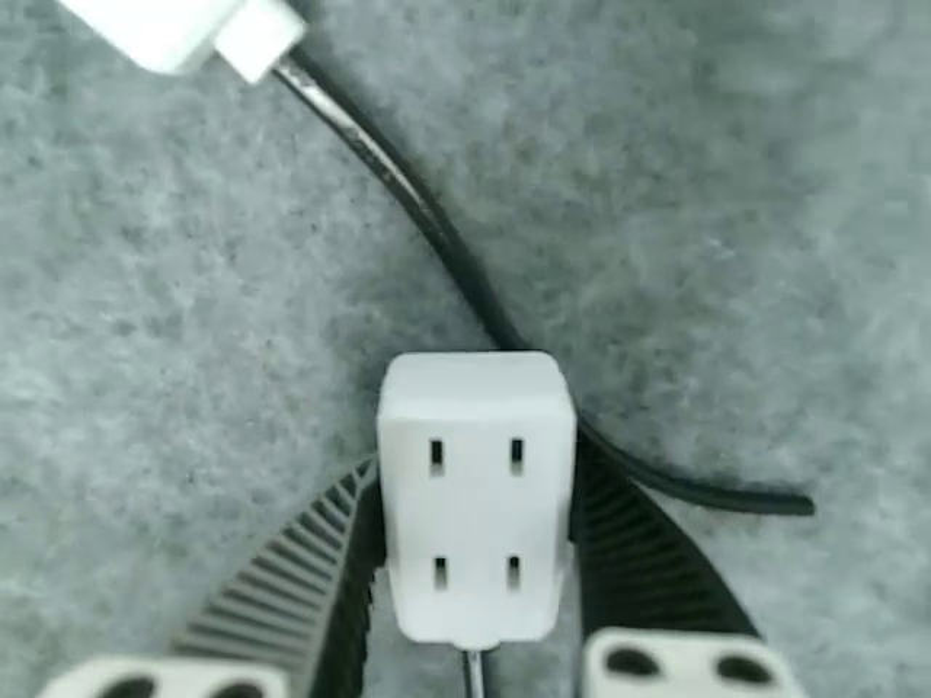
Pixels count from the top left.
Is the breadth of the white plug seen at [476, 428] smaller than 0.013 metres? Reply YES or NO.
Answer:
NO
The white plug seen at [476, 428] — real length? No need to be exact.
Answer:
0.05 metres
